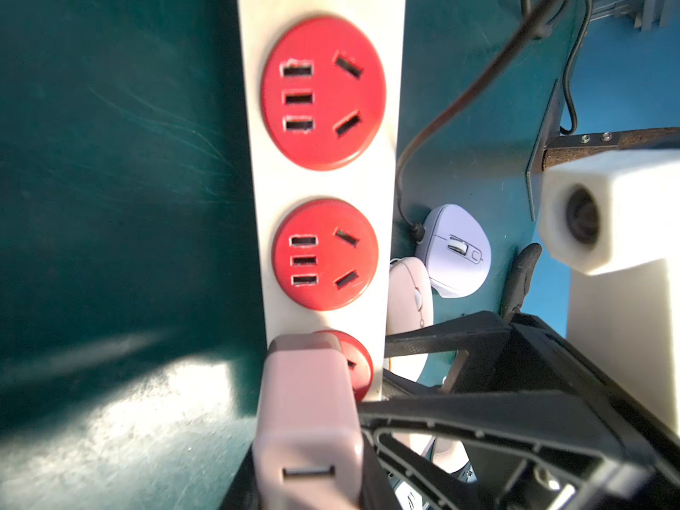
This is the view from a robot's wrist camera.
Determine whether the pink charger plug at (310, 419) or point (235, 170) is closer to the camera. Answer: The pink charger plug at (310, 419).
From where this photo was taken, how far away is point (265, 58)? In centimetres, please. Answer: 7.6 centimetres.
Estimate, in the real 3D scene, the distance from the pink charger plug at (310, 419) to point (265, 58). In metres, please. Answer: 0.085 metres.
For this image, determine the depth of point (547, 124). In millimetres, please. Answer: 458 millimetres.
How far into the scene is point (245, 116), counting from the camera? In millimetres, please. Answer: 106 millimetres.
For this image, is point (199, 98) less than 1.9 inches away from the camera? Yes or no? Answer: No.
